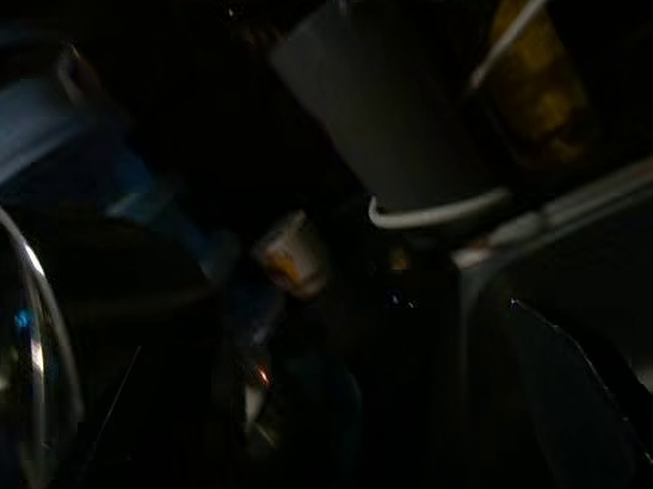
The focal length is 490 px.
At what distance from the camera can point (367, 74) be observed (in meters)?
0.40

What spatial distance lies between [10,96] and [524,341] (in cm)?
52.8

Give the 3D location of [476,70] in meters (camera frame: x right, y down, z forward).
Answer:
(0.138, -0.159, 0.438)

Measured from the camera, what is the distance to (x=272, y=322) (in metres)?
0.55

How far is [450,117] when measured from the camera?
16.75 inches

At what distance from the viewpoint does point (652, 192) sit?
1.256ft

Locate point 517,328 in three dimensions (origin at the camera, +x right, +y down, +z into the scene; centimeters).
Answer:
(4.2, 1.8, 10.5)

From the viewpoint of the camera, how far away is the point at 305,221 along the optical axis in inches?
22.20

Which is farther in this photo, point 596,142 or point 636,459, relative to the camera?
point 596,142

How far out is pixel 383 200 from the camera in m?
0.47

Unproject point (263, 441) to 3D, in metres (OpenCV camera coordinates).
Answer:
(-0.040, 0.125, 0.304)

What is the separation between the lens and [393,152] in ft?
1.41

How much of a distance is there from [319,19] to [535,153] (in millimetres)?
239

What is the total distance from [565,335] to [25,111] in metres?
0.52

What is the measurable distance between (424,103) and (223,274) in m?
0.27

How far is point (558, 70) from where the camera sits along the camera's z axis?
16.43 inches

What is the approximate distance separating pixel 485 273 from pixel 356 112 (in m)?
0.18

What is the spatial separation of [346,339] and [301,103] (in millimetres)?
223

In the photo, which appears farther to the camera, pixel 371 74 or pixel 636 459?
pixel 371 74

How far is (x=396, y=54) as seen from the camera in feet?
1.31

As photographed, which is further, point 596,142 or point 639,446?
point 596,142
